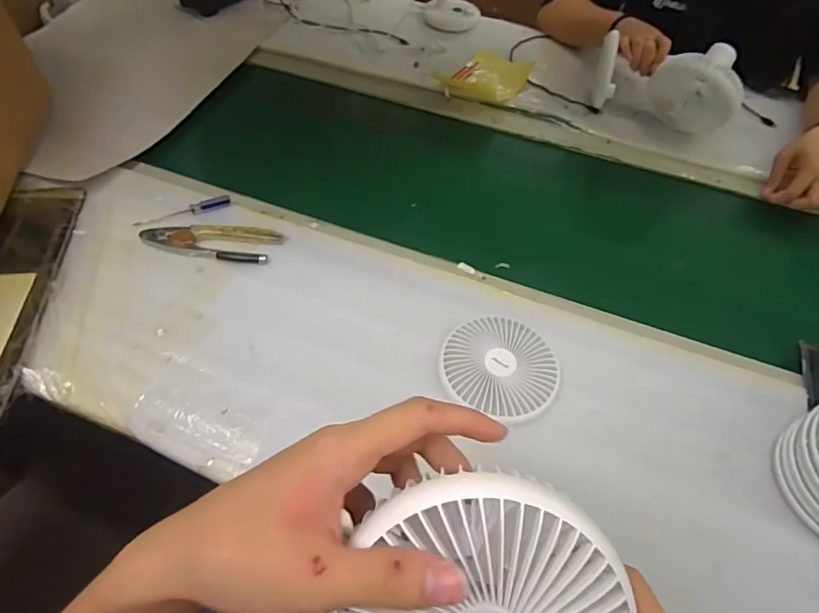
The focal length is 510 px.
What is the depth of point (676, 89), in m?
0.745
